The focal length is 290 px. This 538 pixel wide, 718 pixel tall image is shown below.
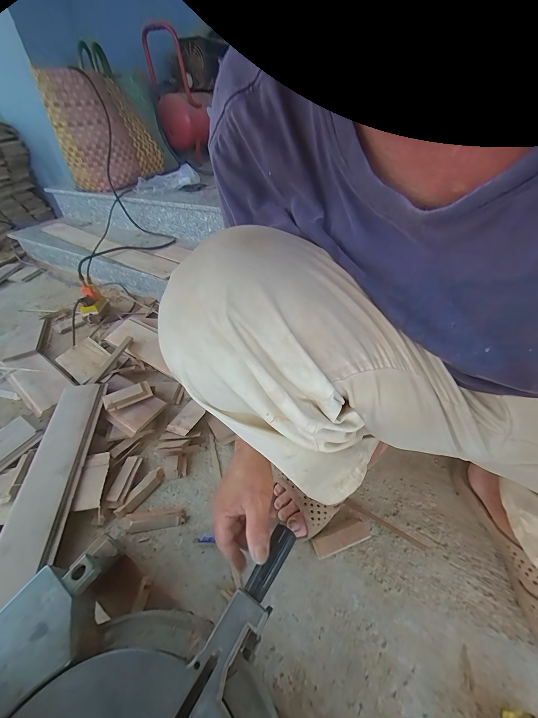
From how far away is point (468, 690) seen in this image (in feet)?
1.056

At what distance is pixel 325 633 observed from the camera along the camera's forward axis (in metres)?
0.366

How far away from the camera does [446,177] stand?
159 mm

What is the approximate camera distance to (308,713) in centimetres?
31.9

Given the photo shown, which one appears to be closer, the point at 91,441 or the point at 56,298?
the point at 91,441

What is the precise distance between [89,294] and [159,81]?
1.219 meters

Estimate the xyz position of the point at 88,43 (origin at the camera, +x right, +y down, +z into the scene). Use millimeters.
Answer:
(-741, -1296, 1177)

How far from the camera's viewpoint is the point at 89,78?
1.079m

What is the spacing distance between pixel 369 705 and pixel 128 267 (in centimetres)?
110.7

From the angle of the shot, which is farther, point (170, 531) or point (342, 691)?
point (170, 531)

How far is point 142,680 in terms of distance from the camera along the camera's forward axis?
270 millimetres

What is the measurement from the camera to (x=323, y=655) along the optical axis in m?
0.352

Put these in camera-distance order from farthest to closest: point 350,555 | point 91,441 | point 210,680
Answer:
point 91,441, point 350,555, point 210,680

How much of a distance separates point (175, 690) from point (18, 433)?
576 mm

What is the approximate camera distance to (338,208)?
204mm

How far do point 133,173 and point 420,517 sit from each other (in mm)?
1614

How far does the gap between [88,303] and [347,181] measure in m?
0.967

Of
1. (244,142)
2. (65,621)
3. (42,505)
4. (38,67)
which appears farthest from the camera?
(38,67)

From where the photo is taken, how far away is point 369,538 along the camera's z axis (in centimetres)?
44.0

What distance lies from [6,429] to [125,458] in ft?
0.867

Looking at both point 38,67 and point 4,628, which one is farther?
point 38,67

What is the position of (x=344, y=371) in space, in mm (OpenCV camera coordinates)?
(52, 9, 198)

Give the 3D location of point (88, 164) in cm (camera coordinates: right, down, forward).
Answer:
(-75.2, -80.8, 119.3)
